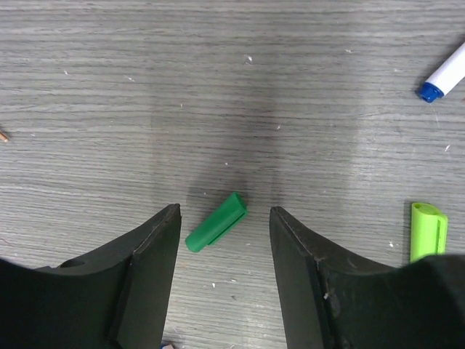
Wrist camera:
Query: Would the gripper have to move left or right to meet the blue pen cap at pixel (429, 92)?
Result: Relative to the end effector, the blue pen cap at pixel (429, 92) falls on the right.
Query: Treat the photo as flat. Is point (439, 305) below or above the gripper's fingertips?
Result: Point (439, 305) appears below the gripper's fingertips in the photo.
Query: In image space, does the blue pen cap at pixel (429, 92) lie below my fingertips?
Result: No.
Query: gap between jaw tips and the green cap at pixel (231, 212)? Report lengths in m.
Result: Straight-line range from the fingertips to the green cap at pixel (231, 212): 0.004 m.
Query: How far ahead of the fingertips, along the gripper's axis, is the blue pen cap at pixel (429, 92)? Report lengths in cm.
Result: Projected onto the approach axis, the distance from the fingertips to the blue pen cap at pixel (429, 92) comes to 2.5 cm.
